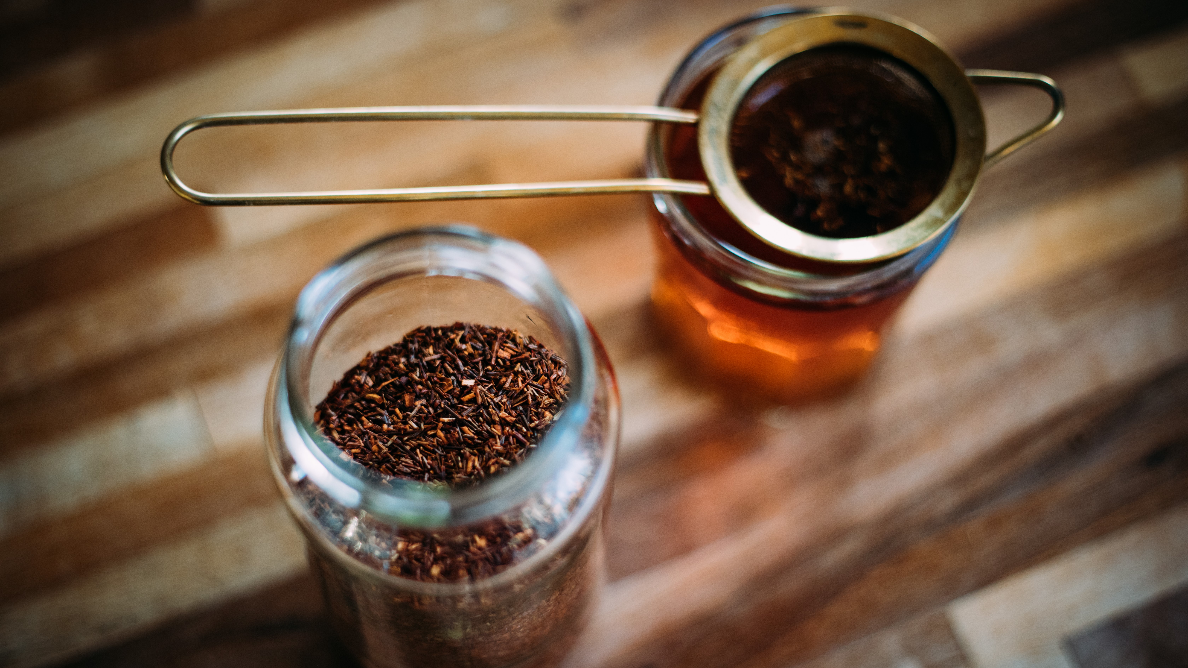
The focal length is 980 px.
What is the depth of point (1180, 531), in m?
0.30
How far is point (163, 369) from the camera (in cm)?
30.6
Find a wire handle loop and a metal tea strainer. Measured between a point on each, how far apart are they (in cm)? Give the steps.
Wire handle loop: at (427, 114), depth ≈ 22.8 cm
Metal tea strainer: at (716, 130), depth ≈ 24.9 cm
Gap across the image ≈ 7.0 cm
Depth gap = 24.9 − 22.8 = 2.1 cm
Distance = √(gap across the image² + depth gap²) = √(7.0² + 2.1²) = 7.3 cm
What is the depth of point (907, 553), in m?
0.29
